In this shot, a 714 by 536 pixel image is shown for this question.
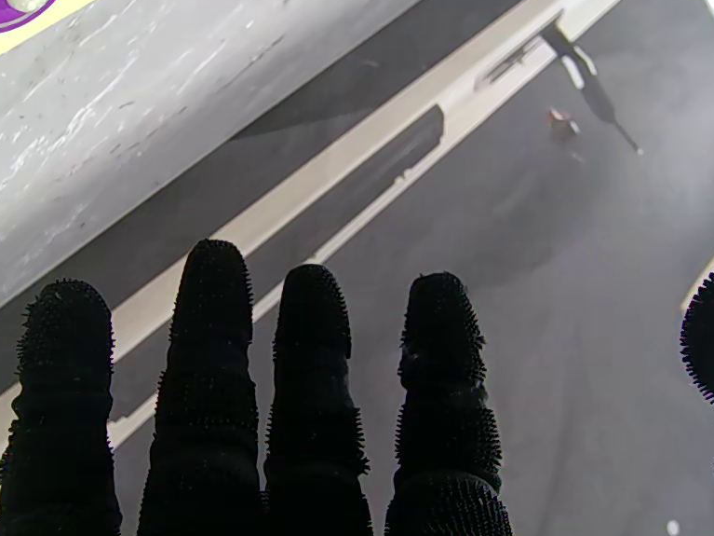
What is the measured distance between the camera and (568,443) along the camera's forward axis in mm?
695

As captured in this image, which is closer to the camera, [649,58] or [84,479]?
[84,479]

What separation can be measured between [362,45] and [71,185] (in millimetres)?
429

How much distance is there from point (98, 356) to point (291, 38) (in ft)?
1.325

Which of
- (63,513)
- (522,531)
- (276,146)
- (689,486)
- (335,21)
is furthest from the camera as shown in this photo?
(689,486)

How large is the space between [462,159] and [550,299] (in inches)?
8.87

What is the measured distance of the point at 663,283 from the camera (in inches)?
32.42

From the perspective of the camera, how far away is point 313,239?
1.888ft

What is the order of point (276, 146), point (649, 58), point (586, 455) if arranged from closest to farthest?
1. point (276, 146)
2. point (586, 455)
3. point (649, 58)

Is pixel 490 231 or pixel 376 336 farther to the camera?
pixel 490 231

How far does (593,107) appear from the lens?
81.7 cm

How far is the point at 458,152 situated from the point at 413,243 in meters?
0.147

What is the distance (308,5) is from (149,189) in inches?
8.84

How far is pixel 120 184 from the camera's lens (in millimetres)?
402

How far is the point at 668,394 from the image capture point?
788 millimetres

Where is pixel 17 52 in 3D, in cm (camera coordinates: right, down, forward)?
(-13.5, -8.6, 18.8)

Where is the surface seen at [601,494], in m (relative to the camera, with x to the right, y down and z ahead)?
(0.318, 0.296, 0.702)

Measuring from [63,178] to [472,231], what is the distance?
499 mm

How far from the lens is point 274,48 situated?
42.1cm

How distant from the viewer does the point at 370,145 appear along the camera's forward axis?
0.627m

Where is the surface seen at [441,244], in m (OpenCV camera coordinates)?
(0.105, -0.029, 0.656)

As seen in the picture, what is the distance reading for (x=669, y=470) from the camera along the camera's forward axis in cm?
76.1
